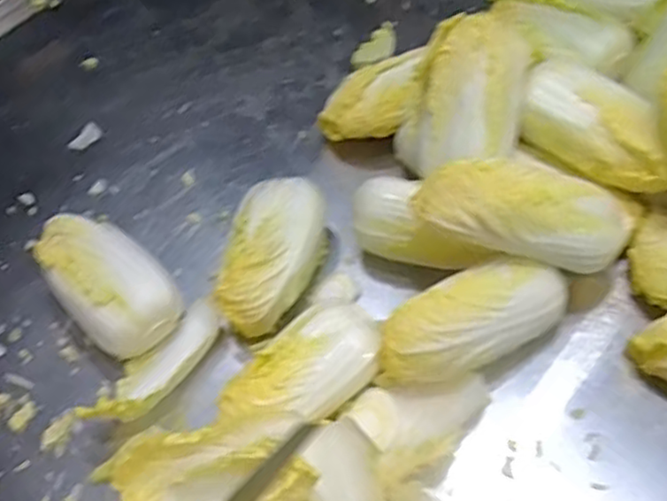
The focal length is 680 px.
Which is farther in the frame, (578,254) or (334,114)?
(334,114)

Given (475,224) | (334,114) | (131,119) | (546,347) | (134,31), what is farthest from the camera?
(134,31)

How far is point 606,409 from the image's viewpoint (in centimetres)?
51.7

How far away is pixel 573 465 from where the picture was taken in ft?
1.625

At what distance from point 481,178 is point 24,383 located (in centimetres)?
40.5

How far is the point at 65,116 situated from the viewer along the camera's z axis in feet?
2.455

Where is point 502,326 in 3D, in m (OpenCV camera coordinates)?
(0.122, 0.055, 0.494)

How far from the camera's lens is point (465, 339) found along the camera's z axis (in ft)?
1.589

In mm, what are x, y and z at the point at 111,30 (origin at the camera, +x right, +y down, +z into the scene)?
(-271, -268, 832)

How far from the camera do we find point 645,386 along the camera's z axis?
0.525 metres

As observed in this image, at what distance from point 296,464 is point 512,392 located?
0.199 metres

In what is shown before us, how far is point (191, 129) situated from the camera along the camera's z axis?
0.722 m

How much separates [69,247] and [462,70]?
0.349 m

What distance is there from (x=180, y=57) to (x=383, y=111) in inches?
11.54

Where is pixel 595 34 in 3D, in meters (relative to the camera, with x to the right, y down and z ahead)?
(0.226, -0.186, 0.588)

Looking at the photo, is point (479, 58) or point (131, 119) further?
point (131, 119)

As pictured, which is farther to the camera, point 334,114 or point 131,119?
point 131,119

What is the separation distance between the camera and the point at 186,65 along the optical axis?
0.781 m

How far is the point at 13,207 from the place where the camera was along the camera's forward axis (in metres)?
0.675

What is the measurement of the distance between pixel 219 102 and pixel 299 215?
240 mm

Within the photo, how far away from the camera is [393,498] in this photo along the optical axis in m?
0.442

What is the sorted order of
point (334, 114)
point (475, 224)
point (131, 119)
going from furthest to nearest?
point (131, 119)
point (334, 114)
point (475, 224)

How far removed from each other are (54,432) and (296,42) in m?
0.489
